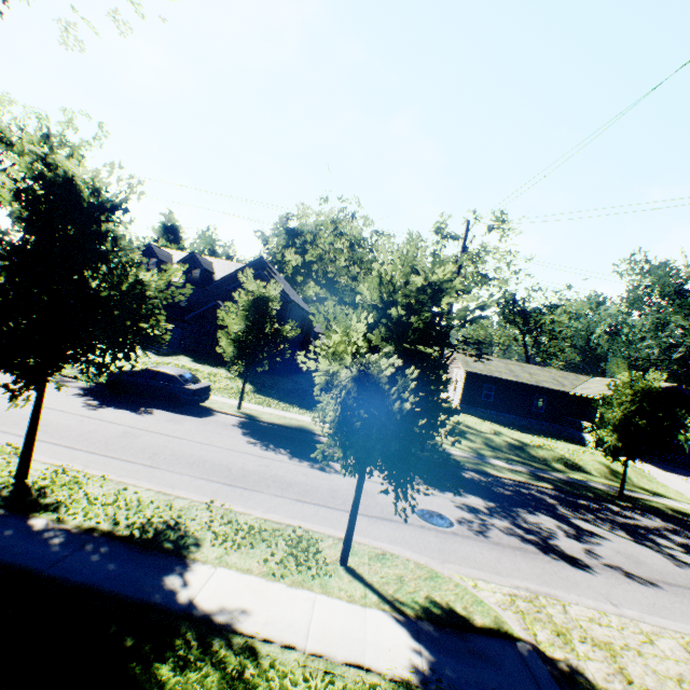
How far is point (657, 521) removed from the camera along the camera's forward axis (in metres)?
14.5

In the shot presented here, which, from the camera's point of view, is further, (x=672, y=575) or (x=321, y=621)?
(x=672, y=575)

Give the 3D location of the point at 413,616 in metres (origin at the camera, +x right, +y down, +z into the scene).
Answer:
(1.15, 4.54, 5.77)

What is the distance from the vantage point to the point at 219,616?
4961 millimetres

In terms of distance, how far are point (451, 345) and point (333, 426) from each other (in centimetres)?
256

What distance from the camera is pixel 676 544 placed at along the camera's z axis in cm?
1211

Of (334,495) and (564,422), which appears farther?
(564,422)

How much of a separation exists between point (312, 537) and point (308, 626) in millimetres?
2354

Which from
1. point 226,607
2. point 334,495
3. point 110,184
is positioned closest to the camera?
point 226,607

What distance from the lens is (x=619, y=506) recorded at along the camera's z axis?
51.3 ft

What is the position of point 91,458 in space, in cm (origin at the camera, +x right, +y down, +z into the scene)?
(-682, 306, 927)

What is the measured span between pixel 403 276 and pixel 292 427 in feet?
38.7

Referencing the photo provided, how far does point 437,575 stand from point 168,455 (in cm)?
819

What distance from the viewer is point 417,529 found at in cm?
909

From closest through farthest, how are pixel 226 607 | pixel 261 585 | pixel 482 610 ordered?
1. pixel 226 607
2. pixel 261 585
3. pixel 482 610

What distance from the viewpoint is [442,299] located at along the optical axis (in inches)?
235

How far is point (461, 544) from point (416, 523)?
1233 mm

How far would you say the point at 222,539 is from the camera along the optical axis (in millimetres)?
6699

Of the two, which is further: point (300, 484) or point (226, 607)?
point (300, 484)

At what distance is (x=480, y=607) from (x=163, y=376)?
15377 mm

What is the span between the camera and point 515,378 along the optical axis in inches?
1319

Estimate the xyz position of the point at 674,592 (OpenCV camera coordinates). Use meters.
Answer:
(8.26, 6.20, 8.65)

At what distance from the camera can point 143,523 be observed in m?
6.75
